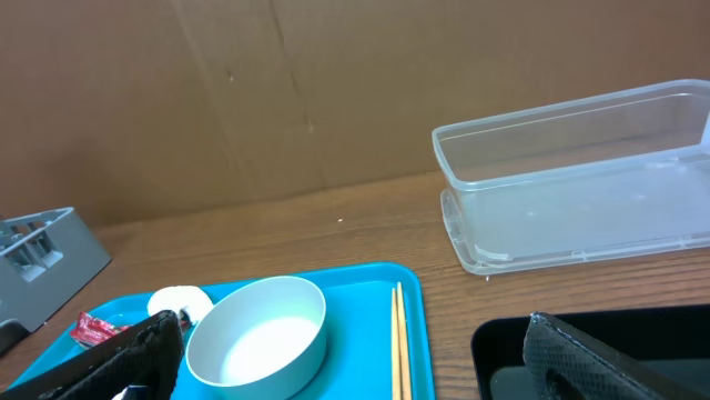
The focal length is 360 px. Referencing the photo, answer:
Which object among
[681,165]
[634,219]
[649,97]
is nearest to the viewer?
[681,165]

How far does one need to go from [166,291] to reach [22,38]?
521 mm

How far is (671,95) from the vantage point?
428mm

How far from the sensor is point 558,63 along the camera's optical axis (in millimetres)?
528

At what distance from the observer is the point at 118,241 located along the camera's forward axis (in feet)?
2.197

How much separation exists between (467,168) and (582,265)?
0.184 meters

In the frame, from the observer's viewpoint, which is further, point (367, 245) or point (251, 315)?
point (367, 245)

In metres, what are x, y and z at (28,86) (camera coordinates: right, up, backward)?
(-0.564, 0.196, -0.622)

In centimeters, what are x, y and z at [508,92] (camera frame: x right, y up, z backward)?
(24.2, 16.3, -55.3)

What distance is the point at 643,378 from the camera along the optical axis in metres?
0.061

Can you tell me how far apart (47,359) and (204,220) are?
12.42 inches

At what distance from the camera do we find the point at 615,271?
0.334 metres

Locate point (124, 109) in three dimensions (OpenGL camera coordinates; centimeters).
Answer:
(-39.7, 15.6, -62.4)

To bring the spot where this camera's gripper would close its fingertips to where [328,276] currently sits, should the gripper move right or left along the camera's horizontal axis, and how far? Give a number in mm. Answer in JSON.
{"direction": "left", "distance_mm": 25}

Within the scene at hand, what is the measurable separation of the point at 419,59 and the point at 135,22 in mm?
442

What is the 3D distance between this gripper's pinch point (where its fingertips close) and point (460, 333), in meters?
0.252

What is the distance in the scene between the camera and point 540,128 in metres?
0.460

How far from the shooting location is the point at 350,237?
0.499 m

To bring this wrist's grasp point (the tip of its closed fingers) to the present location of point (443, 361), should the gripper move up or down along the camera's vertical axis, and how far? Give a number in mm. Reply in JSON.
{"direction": "down", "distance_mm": 98}

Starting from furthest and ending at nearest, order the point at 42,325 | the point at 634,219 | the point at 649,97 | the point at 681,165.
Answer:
the point at 42,325 → the point at 649,97 → the point at 634,219 → the point at 681,165

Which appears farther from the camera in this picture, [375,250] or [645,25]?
[645,25]

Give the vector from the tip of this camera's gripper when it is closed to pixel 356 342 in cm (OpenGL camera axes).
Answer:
(0.5, -9.6, -23.2)

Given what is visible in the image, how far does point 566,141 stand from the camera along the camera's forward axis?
466 millimetres

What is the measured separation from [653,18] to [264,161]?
620 millimetres

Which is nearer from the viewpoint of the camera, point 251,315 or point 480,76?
point 251,315

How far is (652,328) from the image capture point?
0.237 m

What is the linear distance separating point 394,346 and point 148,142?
0.579 m
